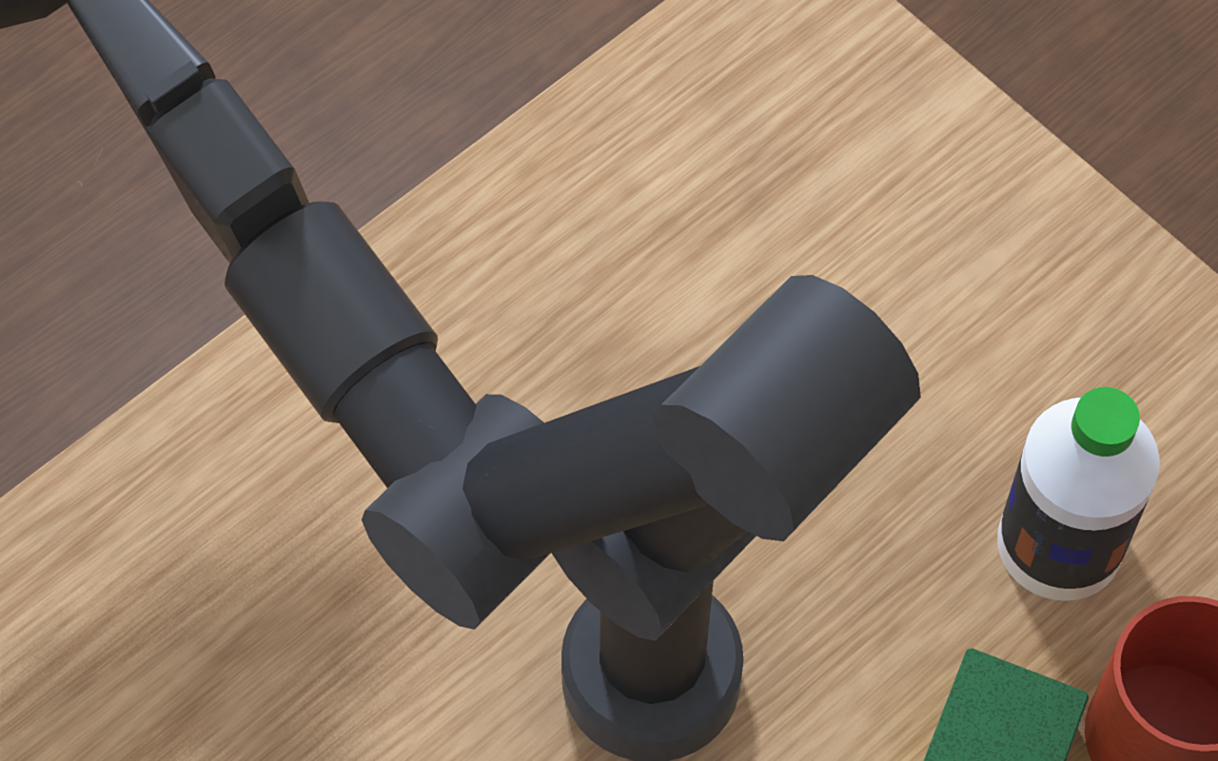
[request] Could you work out the distance between point (165, 263) and the bottle at (1078, 495)?
[reply] around 1.18 meters
[request] Is the bottle at (1078, 495) less than 0.5 meters from the camera? Write 1 for yes and 0 for no.
[reply] 0
[request] Report the point-to-point distance between point (715, 589) and point (490, 456).
[reply] around 0.30 meters
[request] Guess how far point (539, 439) is from the lens.
[reply] around 1.07 meters
[request] Looking at this photo, is point (617, 683) or point (490, 456) farther from where the picture was taken?
[reply] point (617, 683)
[request] Need to know how much deeper point (165, 263) is than point (715, 589).
[reply] around 0.91 meters
[request] Tell me the distance between the camera and point (380, 247).
[reply] around 1.46 meters
